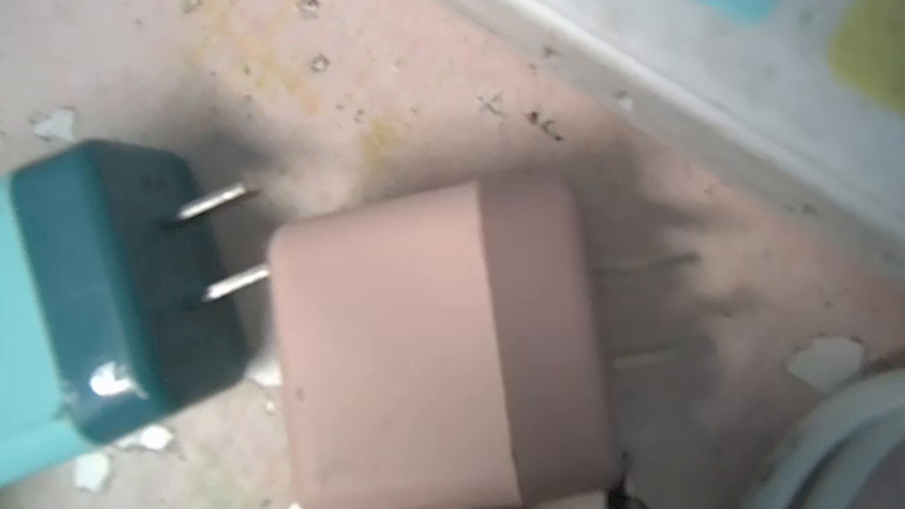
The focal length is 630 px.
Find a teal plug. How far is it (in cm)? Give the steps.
Position in the image: (25, 317)
Endpoints: (8, 175), (115, 440)
Span in the image = sqrt((115 - 8)^2 + (440 - 175)^2) = 286 px
Physical span ≈ 3.9 cm
Distance from the camera = focal length * physical span / span in the image = 630 * 3.9 / 286 = 8.6 cm
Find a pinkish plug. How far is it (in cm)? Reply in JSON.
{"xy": [437, 347], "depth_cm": 8.6}
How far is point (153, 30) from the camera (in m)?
0.122
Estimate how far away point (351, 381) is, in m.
0.087
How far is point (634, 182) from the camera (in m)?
0.111
